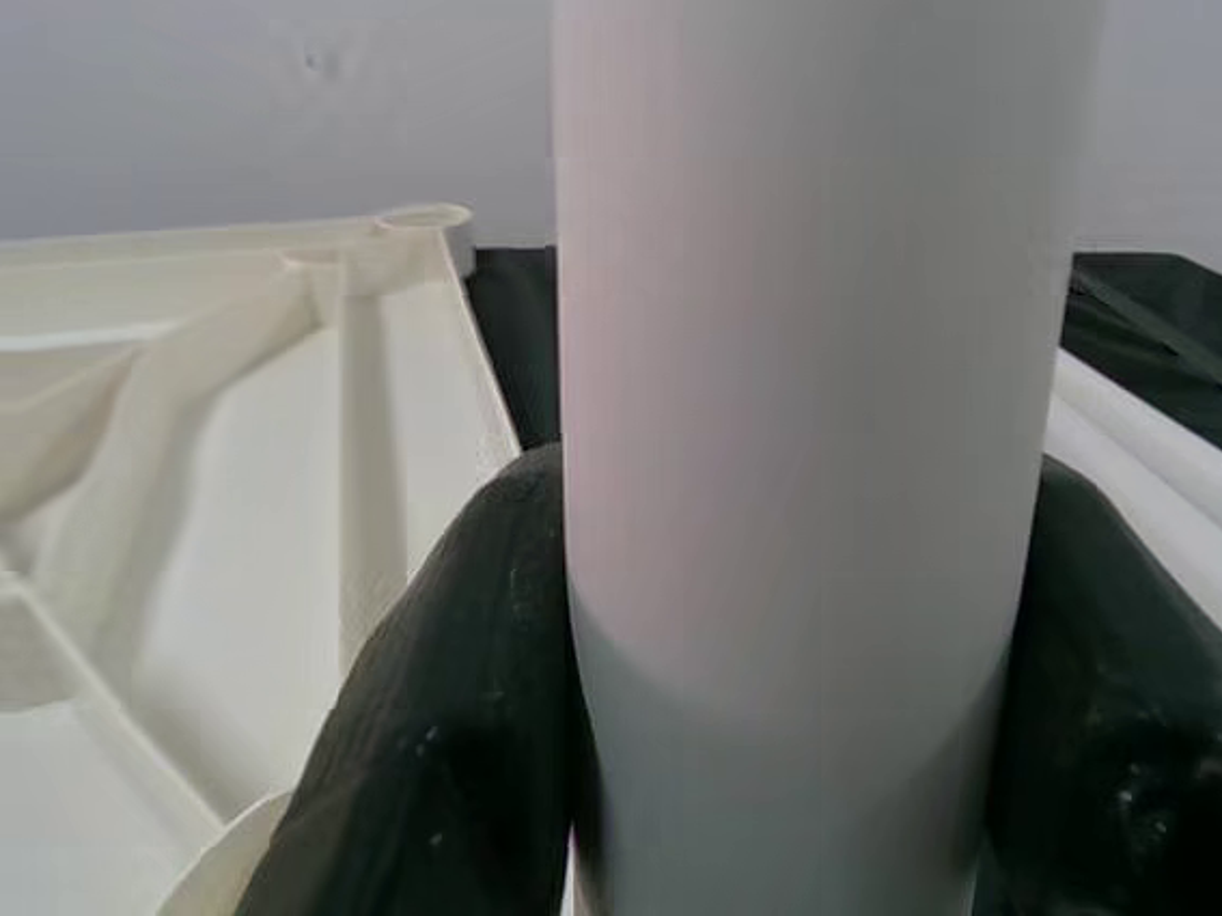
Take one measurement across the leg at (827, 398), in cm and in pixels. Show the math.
Actual size ≈ 3.4 cm
Opposite edges: (563, 398), (1048, 398)
Apparent size = 1048 - 563 = 485 px
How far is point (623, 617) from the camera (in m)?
0.06
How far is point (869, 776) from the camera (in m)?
0.06
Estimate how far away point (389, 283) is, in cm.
45.4
